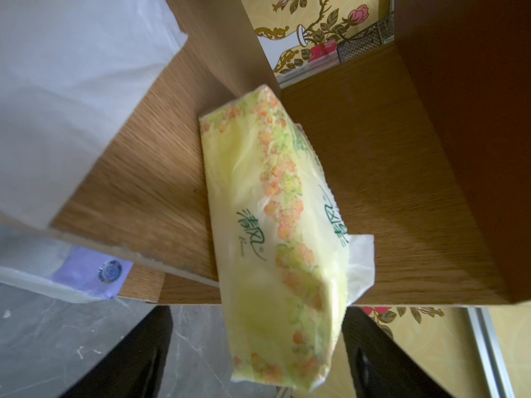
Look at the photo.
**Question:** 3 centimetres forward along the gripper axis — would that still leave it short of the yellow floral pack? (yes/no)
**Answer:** No.

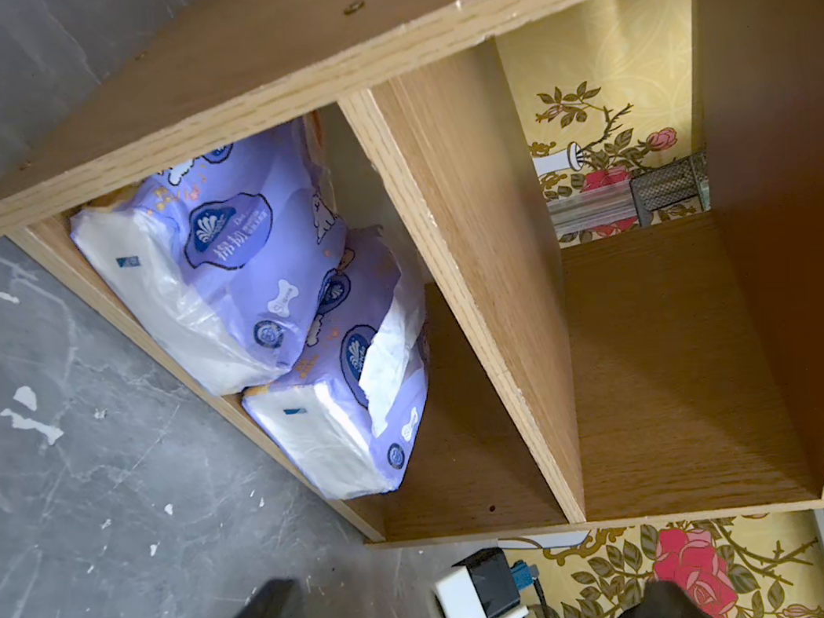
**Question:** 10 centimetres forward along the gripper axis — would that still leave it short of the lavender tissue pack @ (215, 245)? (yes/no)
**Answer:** Yes.

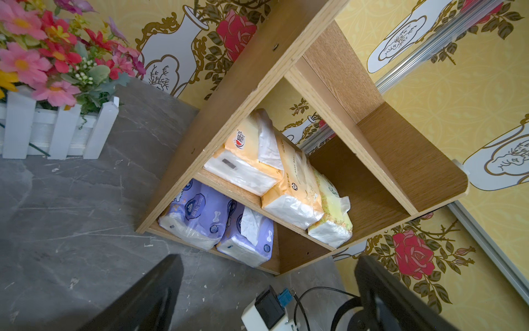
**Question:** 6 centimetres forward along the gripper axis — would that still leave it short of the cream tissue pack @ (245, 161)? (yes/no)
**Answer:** Yes.

